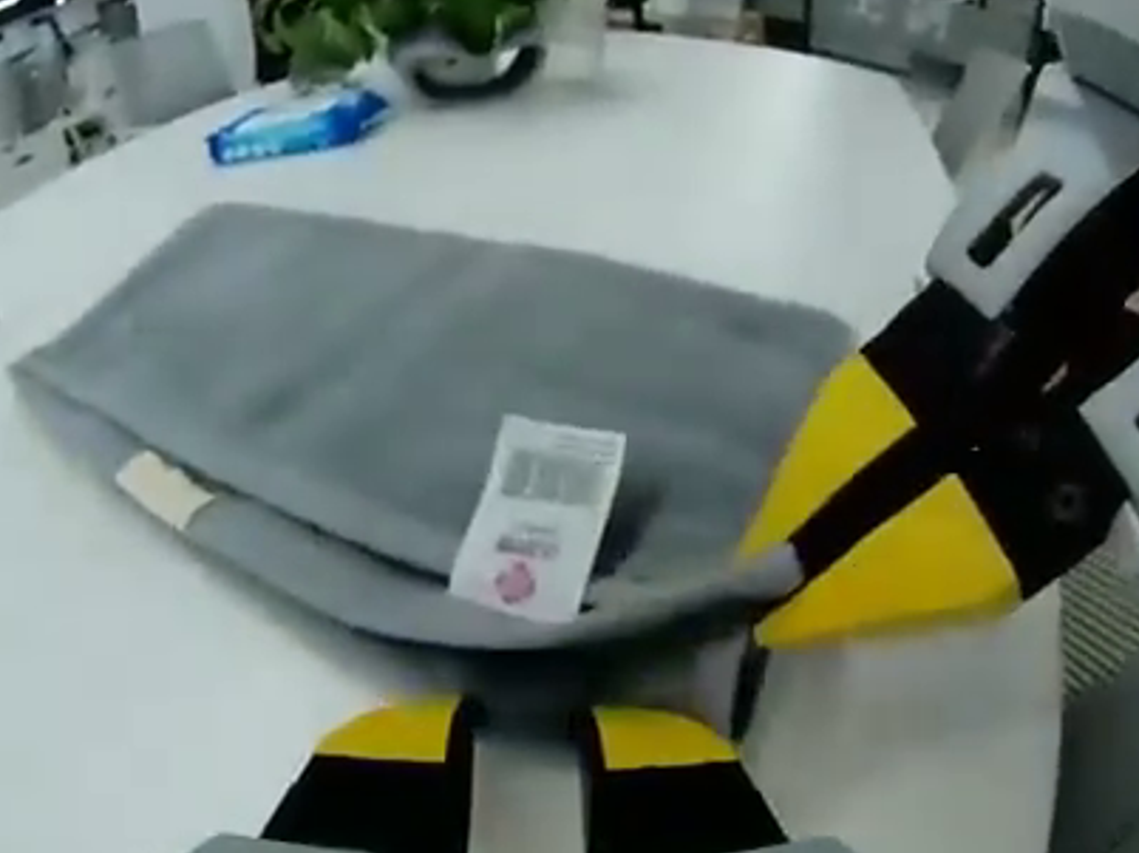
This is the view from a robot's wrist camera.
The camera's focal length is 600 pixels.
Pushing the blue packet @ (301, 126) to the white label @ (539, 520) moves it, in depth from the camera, closer
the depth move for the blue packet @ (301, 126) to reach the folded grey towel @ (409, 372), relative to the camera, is closer
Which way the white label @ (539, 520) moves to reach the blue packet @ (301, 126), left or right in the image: left.
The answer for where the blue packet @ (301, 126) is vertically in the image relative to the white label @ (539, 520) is up.
